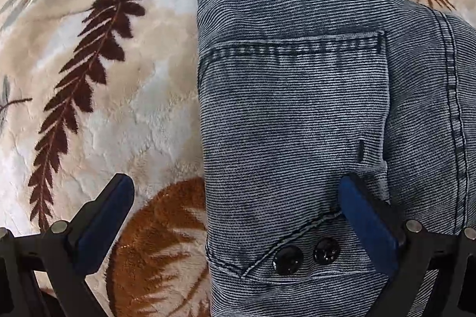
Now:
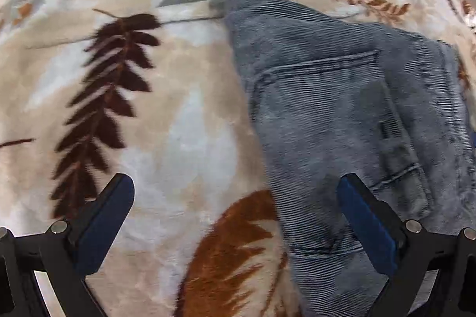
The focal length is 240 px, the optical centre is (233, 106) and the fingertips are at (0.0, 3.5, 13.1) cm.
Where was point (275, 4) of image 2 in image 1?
out of view
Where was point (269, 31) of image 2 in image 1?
out of view
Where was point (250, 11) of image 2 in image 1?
out of view
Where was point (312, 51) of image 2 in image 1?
[283, 26]
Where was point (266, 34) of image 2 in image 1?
[225, 1]
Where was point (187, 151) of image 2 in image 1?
[141, 121]
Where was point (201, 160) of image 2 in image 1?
[153, 133]
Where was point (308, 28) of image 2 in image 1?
out of view
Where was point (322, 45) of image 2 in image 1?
[298, 20]
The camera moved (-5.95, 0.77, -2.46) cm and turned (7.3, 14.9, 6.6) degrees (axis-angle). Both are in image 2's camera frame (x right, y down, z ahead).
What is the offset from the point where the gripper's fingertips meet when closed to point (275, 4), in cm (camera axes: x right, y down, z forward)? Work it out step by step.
Same point in image 1: out of view, so can't triangulate
Estimated depth ~ 15.5 cm
Right of the camera ~ 2.9 cm
Down from the camera ~ -7.2 cm
Offset = (right, down, depth) - fingertips = (2.9, -7.2, 15.5) - (0.0, 3.5, 13.1) = (2.9, -10.7, 2.4) cm
Would the fingertips close on that exact spot? no
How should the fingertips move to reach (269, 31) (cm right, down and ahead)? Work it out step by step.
Same point in image 1: out of view, so can't triangulate
Estimated depth ~ 14.1 cm
Right of the camera ~ 2.2 cm
Down from the camera ~ -4.6 cm
Offset = (right, down, depth) - fingertips = (2.2, -4.6, 14.1) - (0.0, 3.5, 13.1) = (2.2, -8.1, 1.0) cm
Would the fingertips close on that exact spot? no
